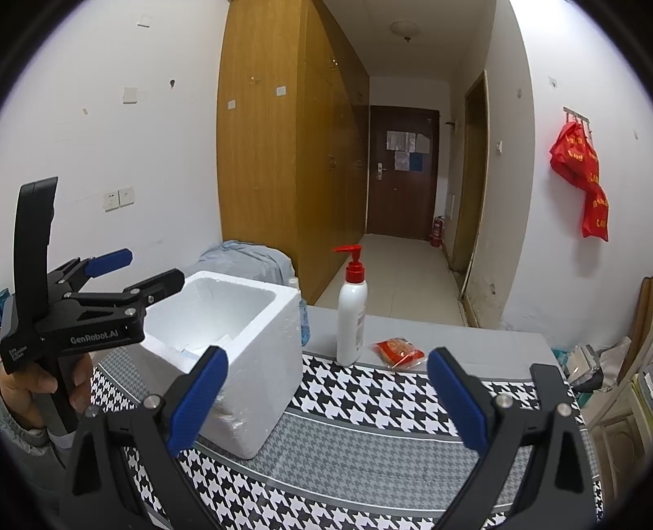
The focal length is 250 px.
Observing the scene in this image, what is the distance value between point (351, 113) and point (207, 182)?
5.721ft

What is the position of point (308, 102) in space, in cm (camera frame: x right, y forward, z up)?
(-11.4, 128.3, 109.1)

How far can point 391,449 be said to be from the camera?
0.842ft

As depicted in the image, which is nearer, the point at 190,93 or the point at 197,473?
the point at 197,473

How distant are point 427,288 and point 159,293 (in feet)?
7.831

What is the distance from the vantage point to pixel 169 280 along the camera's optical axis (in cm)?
15.8

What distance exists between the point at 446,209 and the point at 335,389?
137.87 inches

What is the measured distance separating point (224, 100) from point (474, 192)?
7.962ft

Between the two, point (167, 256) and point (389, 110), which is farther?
point (389, 110)

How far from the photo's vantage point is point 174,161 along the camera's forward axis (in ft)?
3.603

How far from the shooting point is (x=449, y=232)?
2.876 meters

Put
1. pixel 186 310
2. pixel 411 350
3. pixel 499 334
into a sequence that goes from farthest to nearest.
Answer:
pixel 499 334, pixel 411 350, pixel 186 310

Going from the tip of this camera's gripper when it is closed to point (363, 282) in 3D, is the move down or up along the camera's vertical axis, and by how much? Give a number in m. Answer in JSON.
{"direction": "up", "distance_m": 0.029}

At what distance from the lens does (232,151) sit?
4.493ft

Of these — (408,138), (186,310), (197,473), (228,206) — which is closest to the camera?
(197,473)

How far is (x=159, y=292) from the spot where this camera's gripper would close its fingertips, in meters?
0.120

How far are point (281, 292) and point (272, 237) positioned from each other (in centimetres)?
129.9

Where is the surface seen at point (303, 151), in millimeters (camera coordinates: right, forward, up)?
(-143, 1360, 753)

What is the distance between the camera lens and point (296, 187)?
1.366 metres

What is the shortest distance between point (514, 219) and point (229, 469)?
156.2cm

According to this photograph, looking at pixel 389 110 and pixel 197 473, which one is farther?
pixel 389 110

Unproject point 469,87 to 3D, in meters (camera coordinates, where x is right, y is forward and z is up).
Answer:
(1.448, 1.663, 1.937)

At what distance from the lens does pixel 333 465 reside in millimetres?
240

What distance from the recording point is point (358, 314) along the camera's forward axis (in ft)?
1.198

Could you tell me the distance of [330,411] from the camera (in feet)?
1.046

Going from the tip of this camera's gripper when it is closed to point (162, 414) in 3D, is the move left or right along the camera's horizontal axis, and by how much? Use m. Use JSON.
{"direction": "left", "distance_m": 0.056}

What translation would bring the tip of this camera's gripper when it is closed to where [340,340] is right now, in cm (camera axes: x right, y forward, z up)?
(2.0, 25.8, -6.3)
